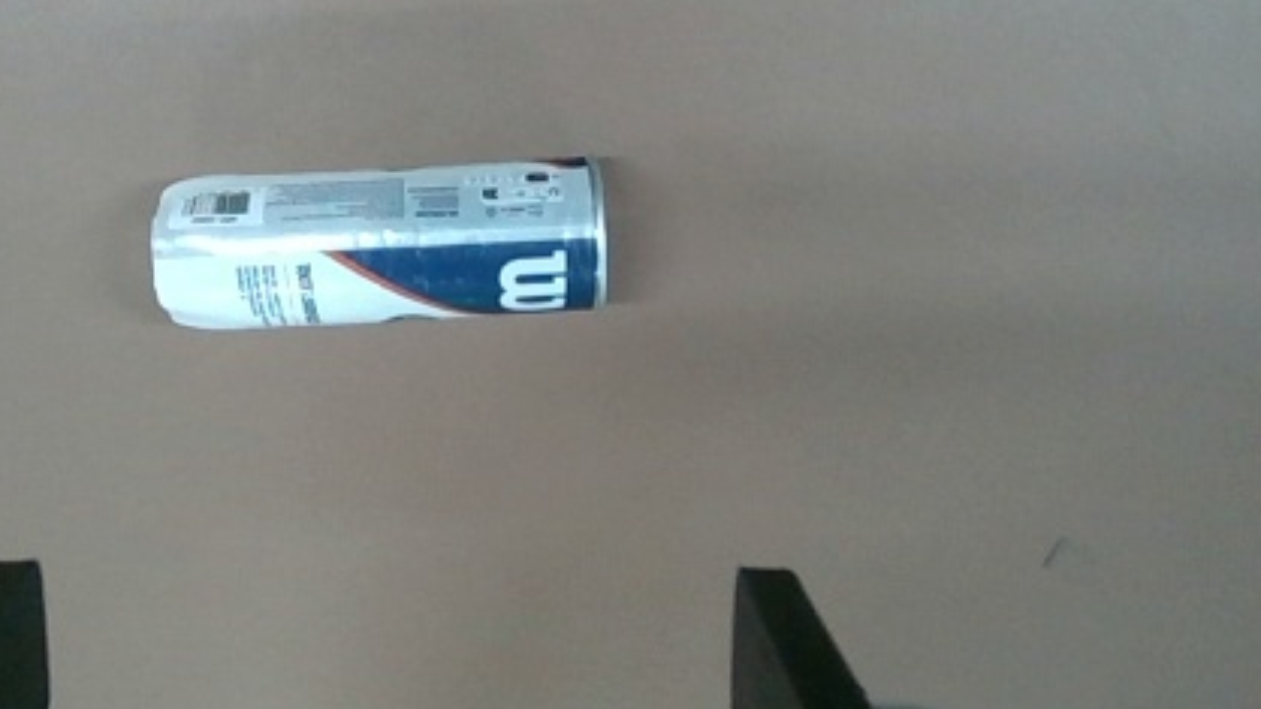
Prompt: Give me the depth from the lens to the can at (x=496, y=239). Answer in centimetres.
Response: It's roughly 53.4 centimetres from the lens.

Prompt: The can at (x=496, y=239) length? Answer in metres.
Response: 0.208 metres end to end.

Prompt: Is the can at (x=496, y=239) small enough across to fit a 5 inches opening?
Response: yes

